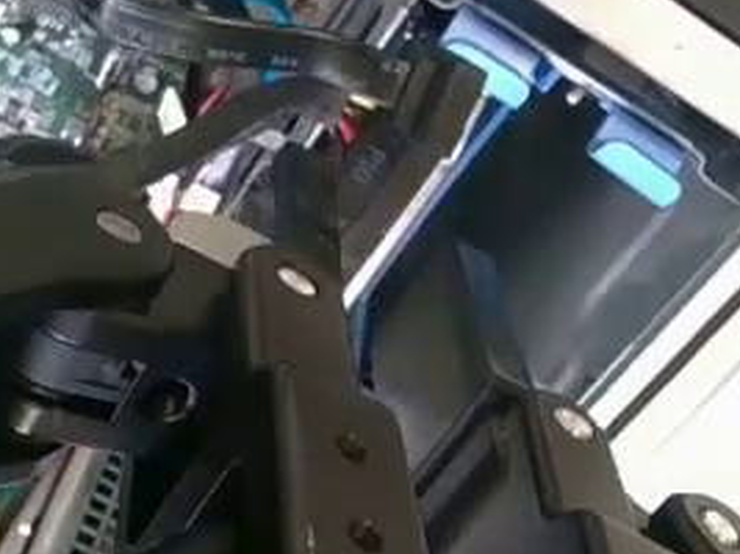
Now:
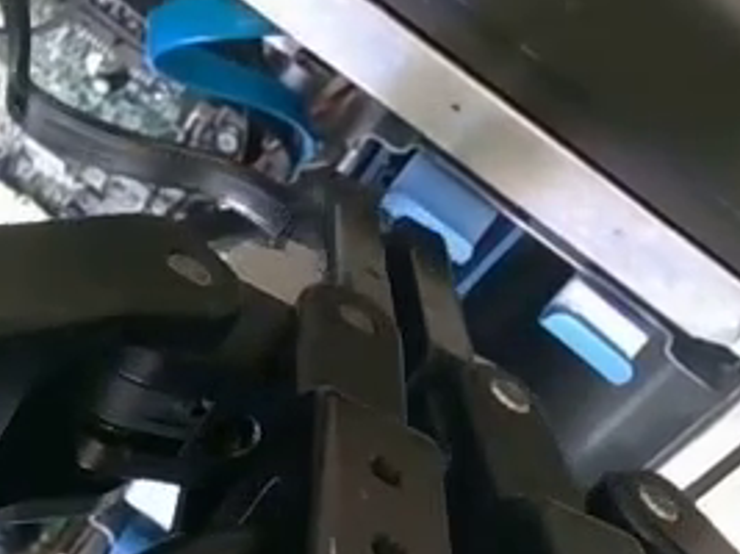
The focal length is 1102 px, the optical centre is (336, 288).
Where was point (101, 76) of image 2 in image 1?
[6, 26]
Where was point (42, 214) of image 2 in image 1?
out of view
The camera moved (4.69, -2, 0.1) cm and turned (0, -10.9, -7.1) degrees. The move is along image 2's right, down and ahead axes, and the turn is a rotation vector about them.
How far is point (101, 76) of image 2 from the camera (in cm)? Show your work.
Same point in image 1: (6, 26)
Lens distortion: small
Corrected for the turn = (6, 26) rotated by (0, 10.9, 7.1) degrees = (257, 10)
Disparity in x = 257 - 101 = 156 px
Pixels from centre = 257 - 336 = -79 px
Depth = (focal length · move right - pixels from centre · move ahead) / disparity = (1102 · 4.69 - (-79) · 0.1) / 156 = (5168.38 - (-7.9)) / 156 = 5176.28 / 156 = 33.2 cm
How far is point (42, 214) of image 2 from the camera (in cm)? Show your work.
Same point in image 1: out of view, so can't triangulate
Depth by eye ≈ 36.0 cm
